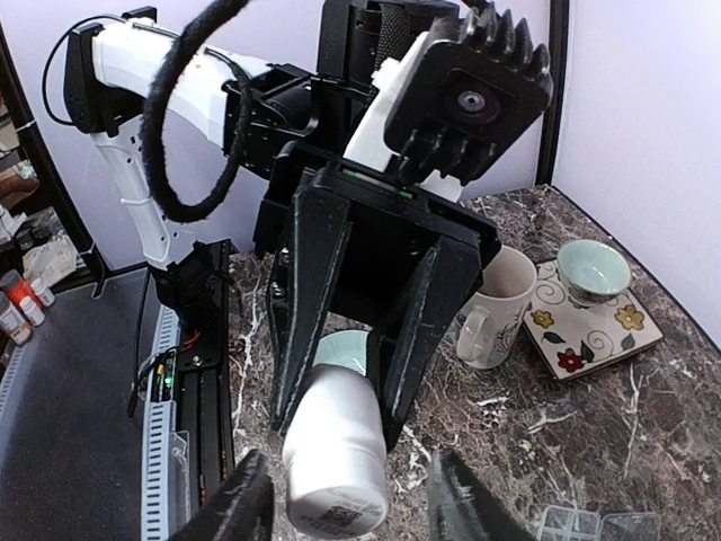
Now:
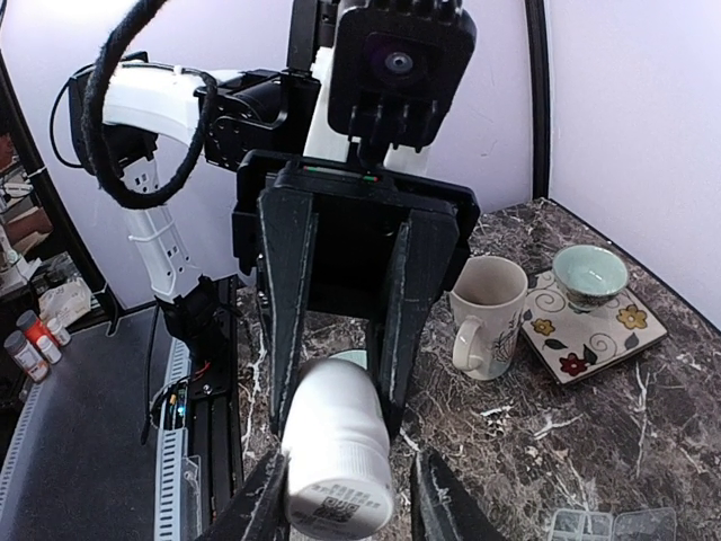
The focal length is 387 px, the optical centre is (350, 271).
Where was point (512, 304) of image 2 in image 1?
[520, 298]
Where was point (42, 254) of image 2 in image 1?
[27, 209]
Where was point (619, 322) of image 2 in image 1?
[616, 321]
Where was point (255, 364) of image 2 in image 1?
[247, 336]
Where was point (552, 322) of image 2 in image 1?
[551, 315]
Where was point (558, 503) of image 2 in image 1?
[548, 499]
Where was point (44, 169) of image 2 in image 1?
[33, 123]
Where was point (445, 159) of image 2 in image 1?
hidden
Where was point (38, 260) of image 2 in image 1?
[23, 215]
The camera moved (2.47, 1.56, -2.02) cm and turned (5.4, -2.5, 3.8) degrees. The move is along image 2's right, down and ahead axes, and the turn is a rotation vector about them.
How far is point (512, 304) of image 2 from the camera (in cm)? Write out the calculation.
In image 1: (520, 298)
Lens distortion: too large to triangulate
Estimated depth ≈ 37.8 cm
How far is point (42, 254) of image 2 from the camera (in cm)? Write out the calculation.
In image 1: (27, 209)
Lens distortion: too large to triangulate
Estimated depth ≈ 105.7 cm
